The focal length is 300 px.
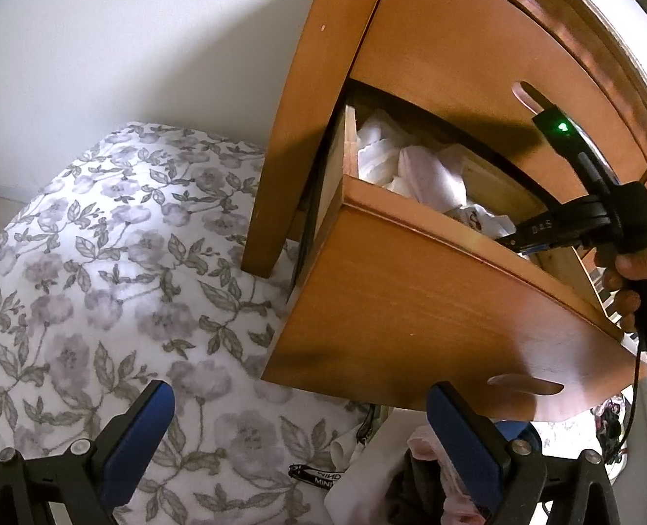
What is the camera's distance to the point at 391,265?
0.100 meters

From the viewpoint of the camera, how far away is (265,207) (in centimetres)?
31.5

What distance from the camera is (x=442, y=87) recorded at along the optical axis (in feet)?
0.664

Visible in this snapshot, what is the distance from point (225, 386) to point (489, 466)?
27.3 cm

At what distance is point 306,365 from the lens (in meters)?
0.154

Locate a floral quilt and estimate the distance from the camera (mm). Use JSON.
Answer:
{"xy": [80, 279], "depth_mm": 284}

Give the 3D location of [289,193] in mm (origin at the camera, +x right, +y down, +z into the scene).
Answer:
(-33, -71, 300)

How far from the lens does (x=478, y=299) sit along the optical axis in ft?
0.357

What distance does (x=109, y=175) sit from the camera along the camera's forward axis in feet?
1.372

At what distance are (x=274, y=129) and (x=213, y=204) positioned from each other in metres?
0.237

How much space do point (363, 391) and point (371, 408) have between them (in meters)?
0.151

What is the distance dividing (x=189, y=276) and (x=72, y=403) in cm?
21.1

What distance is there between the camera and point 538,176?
0.823 ft

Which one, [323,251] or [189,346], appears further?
[189,346]

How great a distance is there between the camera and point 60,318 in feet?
0.800

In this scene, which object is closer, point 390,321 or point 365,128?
point 390,321

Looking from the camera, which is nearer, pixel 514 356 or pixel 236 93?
pixel 514 356

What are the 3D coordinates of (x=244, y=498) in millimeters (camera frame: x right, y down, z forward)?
(-70, 216, 206)
